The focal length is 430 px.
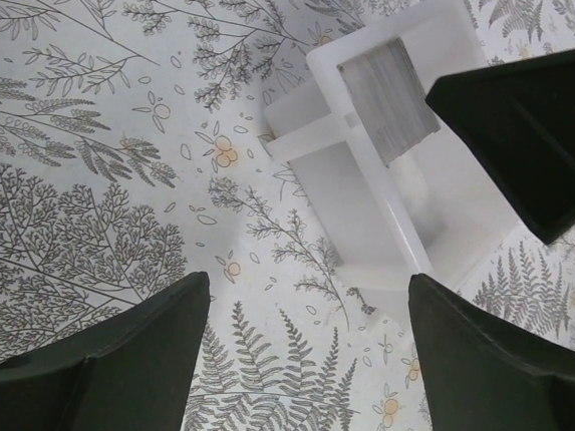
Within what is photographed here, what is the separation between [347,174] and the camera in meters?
0.226

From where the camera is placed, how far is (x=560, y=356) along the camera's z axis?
0.074 meters

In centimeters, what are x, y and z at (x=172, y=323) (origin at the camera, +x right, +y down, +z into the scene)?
(-3.0, 2.8, 11.3)

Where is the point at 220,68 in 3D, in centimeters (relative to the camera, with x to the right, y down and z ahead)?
(-3.8, -8.5, 25.4)

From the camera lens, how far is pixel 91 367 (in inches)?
2.91

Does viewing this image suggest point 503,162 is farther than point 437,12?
No

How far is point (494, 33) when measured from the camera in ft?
1.281

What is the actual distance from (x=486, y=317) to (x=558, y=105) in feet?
0.273

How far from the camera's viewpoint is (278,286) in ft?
0.859

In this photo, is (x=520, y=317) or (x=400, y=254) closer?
(x=400, y=254)

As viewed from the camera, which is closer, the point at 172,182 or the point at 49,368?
the point at 49,368

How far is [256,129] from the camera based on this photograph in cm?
26.3

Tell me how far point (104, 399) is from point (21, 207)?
15.6 centimetres

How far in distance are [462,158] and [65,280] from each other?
0.830ft

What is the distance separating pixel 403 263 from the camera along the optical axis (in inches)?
8.70

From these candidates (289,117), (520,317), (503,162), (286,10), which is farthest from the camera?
(520,317)

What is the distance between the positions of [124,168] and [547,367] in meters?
0.207

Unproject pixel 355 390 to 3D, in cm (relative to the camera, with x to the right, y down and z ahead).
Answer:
(4.6, 11.8, 28.4)

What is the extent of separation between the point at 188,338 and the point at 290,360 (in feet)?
0.489

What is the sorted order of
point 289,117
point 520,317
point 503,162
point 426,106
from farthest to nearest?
point 520,317, point 289,117, point 426,106, point 503,162

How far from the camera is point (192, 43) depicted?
0.810 ft

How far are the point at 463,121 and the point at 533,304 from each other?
30.7cm

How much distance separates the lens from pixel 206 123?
0.812 ft
